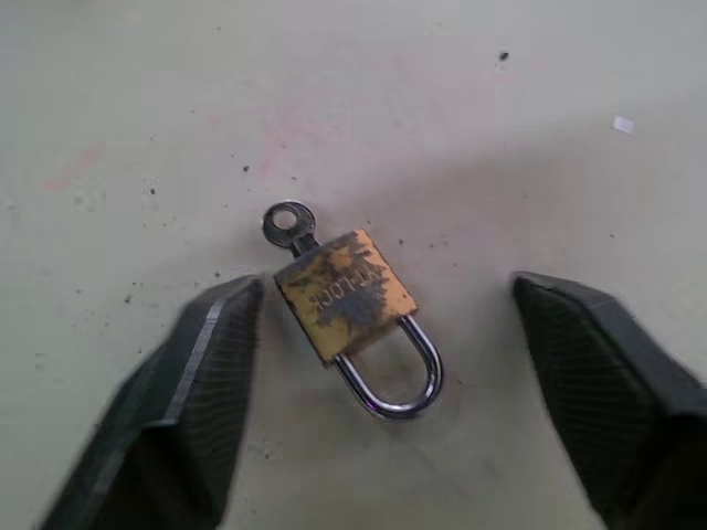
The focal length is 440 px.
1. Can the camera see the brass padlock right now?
yes
